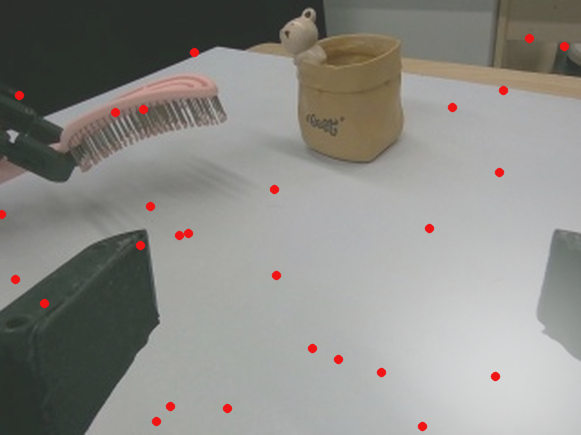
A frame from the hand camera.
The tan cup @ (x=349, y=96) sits 27 cm from the camera.
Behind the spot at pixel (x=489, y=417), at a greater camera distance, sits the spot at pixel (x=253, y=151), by 21 cm.
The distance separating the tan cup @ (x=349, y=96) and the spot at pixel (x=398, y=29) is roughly 140 cm.
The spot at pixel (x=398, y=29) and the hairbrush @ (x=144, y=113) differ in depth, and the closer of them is the hairbrush @ (x=144, y=113).
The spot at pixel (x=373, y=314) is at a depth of 19 cm.
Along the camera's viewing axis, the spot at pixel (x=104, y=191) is 35 cm out.
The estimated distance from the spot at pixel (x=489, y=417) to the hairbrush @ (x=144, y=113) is 27 cm.
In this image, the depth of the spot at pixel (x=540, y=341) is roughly 16 cm.
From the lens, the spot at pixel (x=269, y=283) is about 22 cm away.
